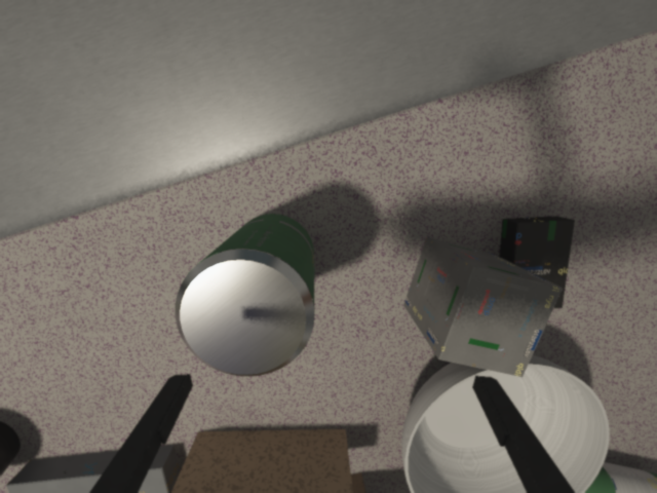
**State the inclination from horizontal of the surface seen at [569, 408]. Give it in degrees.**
60°

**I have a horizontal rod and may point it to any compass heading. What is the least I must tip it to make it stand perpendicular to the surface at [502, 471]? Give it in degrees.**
41°

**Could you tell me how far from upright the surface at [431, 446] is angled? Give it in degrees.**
52°

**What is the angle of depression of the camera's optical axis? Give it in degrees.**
76°

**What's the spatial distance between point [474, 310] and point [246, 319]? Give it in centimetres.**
13.5 centimetres

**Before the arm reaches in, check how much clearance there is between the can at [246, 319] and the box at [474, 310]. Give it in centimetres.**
8.7 centimetres

